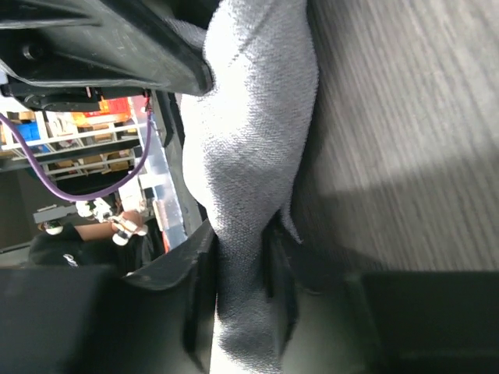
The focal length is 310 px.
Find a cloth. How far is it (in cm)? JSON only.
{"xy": [246, 128], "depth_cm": 9.8}
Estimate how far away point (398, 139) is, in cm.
7.7
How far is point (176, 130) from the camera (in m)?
0.357
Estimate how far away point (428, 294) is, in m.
0.032
